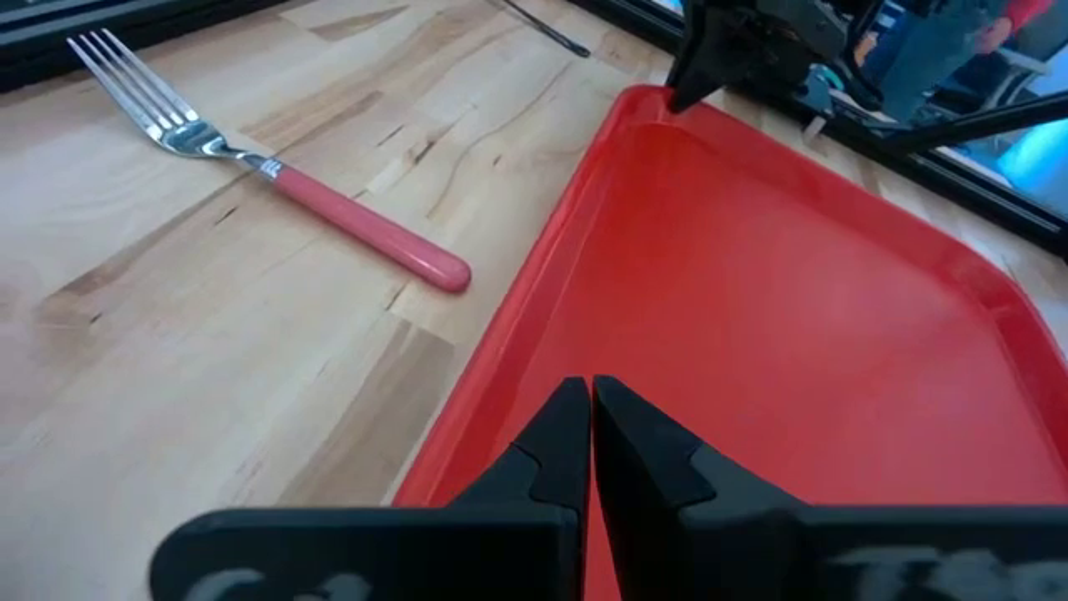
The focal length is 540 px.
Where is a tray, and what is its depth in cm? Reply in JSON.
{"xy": [818, 331], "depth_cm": 32.4}
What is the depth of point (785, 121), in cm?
55.2
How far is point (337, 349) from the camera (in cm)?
20.4
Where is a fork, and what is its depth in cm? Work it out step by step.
Location: (151, 101)
Edge pixels: (71, 47), (448, 291)
Size in pixels = sqrt((448 - 71)**2 + (291 - 47)**2) = 449 px
Real size ~ 20.1 cm
Distance = focal length * real size / size in pixels = 540 * 20.1 / 449 = 24.2 cm
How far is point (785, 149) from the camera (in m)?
0.431
